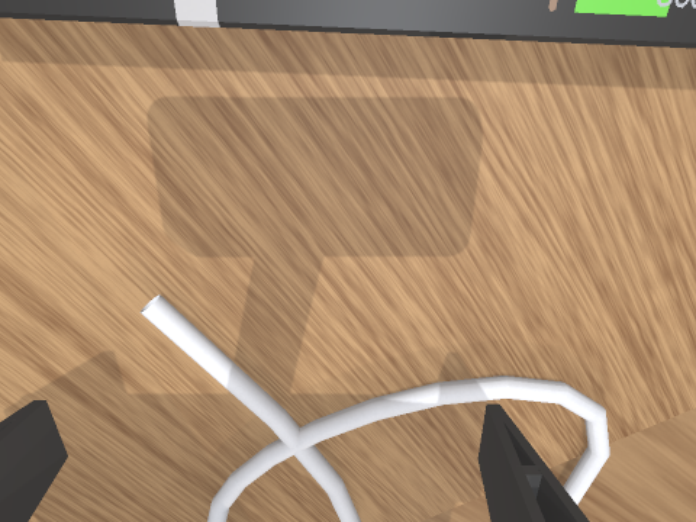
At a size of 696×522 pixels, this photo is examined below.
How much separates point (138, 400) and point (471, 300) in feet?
0.36

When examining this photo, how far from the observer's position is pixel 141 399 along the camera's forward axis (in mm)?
149

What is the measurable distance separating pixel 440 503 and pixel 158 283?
127 millimetres

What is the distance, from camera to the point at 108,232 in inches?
4.81

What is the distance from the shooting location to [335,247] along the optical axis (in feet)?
0.40

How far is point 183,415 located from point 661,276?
151 millimetres

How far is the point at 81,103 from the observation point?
107mm

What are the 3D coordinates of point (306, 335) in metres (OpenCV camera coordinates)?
(-0.012, 0.022, 0.135)

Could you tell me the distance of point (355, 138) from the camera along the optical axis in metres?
0.11

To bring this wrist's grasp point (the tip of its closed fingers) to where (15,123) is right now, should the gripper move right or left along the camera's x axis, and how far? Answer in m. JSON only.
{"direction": "left", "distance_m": 0.060}

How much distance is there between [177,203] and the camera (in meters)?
0.12

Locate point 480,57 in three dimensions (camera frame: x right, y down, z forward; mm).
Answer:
(29, -45, 99)

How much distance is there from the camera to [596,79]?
0.10m

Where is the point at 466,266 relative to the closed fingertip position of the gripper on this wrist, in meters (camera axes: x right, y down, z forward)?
(0.050, -0.037, 0.019)

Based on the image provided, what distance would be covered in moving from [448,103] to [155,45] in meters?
0.07

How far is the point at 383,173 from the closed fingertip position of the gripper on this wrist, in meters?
0.07

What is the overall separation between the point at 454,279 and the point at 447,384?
0.116 feet

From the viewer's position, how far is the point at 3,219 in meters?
0.12

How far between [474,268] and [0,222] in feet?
0.41

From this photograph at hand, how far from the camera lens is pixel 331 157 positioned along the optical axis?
0.362ft

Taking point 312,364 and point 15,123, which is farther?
point 312,364

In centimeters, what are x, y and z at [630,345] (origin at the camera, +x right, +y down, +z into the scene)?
(8.5, 2.6, 13.3)
